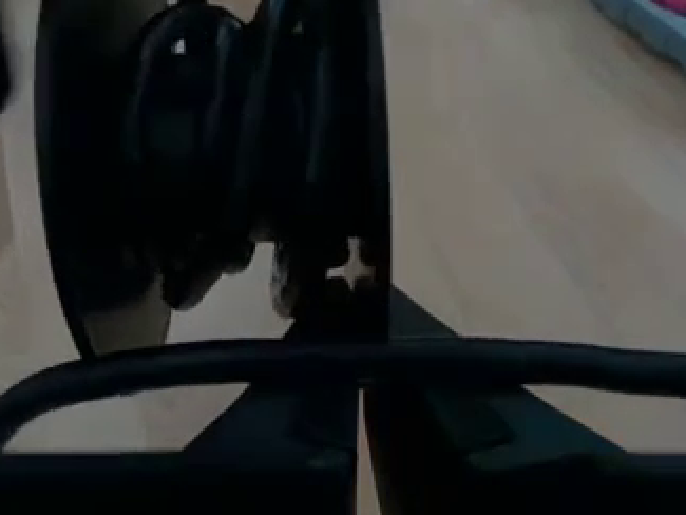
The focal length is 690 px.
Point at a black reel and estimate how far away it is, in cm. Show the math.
Position in the image: (212, 112)
Endpoints: (37, 121), (385, 95)
Size in the image = √((385 - 37)² + (121 - 95)²) = 349 px
True size ≈ 4.9 cm
Depth = focal length × true size / size in the image = 690 × 4.9 / 349 = 9.7 cm
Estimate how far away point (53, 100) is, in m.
0.098
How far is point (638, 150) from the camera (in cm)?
28.5
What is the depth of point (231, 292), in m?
0.295
